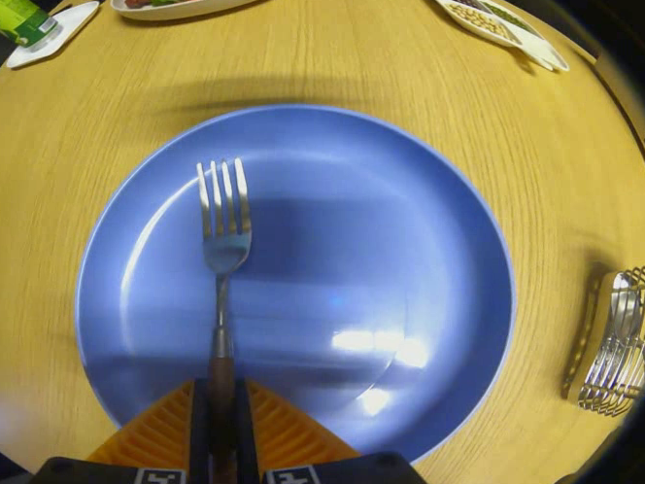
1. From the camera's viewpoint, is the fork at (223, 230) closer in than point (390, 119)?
Yep
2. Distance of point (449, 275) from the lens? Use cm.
14.9 centimetres
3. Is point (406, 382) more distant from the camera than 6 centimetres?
Yep
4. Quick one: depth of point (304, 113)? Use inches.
5.8 inches
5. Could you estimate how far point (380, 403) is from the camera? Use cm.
13.5 centimetres
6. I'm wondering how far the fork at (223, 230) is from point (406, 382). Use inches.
4.9 inches
